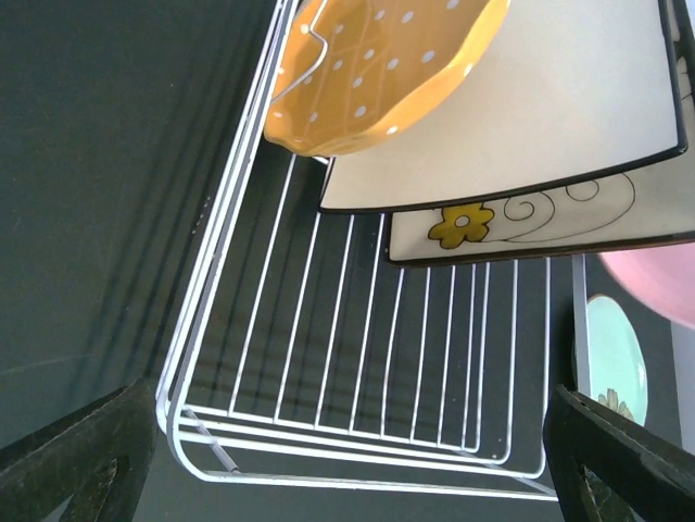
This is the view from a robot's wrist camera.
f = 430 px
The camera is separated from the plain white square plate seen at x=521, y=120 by 25.8 centimetres.
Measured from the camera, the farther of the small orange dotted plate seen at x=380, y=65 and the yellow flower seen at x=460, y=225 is the yellow flower.
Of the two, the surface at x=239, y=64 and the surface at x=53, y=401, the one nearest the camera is the surface at x=53, y=401.
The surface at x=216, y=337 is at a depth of 27.7 centimetres.
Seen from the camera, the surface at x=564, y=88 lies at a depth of 25.0 centimetres.
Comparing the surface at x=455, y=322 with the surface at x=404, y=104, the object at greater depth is the surface at x=455, y=322.
